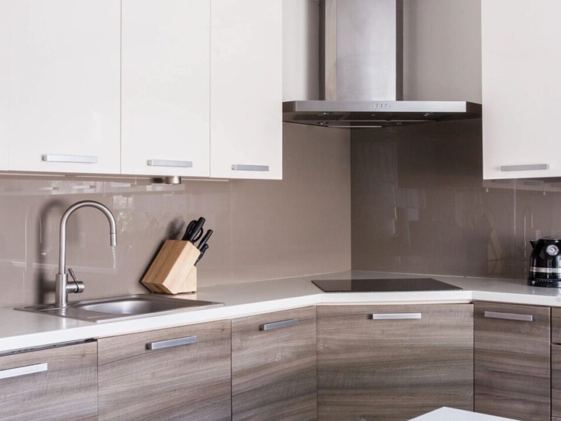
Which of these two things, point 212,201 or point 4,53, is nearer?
point 4,53

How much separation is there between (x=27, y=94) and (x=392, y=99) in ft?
5.96

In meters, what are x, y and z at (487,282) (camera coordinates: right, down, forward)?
(0.97, 0.34, 3.40)

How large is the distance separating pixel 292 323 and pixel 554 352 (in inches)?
39.7

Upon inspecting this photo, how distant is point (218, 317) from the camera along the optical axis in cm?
259

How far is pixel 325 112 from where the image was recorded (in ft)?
10.8

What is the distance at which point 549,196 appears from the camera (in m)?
3.44

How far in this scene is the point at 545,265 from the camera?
316 cm

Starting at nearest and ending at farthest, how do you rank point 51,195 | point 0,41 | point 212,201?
point 0,41, point 51,195, point 212,201

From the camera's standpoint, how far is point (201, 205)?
334 cm

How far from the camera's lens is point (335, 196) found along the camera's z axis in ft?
13.3

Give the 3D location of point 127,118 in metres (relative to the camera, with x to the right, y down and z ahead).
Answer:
(-0.55, -0.33, 2.58)

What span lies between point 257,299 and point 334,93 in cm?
120

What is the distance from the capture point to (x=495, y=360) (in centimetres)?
293

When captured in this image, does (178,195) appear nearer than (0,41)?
No

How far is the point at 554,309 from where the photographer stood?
2790 millimetres

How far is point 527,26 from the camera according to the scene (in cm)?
313

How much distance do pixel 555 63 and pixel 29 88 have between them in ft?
6.89

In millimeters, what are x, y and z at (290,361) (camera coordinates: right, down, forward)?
(41, 597, 2870)

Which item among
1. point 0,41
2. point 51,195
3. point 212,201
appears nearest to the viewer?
point 0,41

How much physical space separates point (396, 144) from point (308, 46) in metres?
0.71

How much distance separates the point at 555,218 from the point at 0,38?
8.29 ft

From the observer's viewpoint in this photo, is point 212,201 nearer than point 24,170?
No
